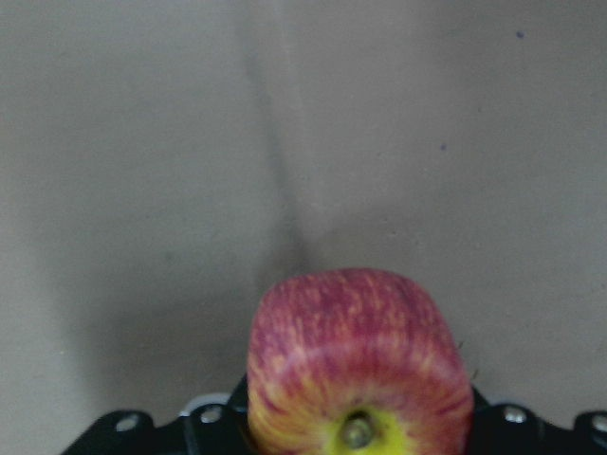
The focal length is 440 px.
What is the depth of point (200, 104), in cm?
15.3
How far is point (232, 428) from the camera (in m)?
0.104
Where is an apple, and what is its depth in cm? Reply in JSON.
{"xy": [355, 365], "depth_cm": 9.9}
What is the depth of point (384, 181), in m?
0.155
